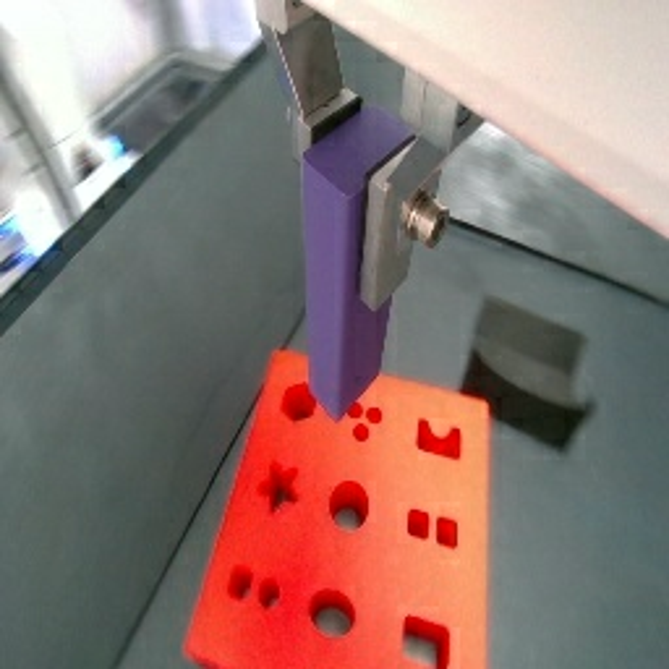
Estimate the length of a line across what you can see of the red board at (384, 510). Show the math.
True size ≈ 23.1 cm
Opposite edges: (228, 510), (487, 510)
Size in pixels = 487 − 228 = 259 px
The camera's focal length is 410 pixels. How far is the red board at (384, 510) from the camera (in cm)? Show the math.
Distance from the camera = focal length × true size ÷ size in pixels = 410 × 23.1 ÷ 259 = 36.6 cm
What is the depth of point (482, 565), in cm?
34.1
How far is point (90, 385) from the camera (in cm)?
36.2
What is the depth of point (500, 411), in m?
0.451
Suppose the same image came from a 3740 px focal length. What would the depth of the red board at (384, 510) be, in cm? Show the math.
Distance from the camera = focal length × true size ÷ size in pixels = 3740 × 23.1 ÷ 259 = 333.6 cm
